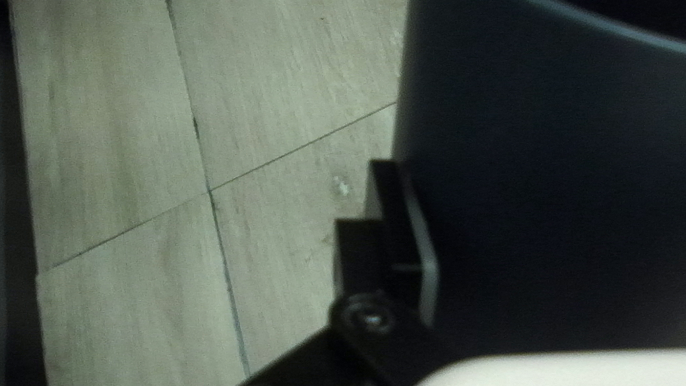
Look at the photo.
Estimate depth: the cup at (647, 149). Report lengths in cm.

9.7 cm

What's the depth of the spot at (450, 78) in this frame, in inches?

4.5 in

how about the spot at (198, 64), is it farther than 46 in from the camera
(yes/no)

no

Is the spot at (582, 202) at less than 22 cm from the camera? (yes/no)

yes

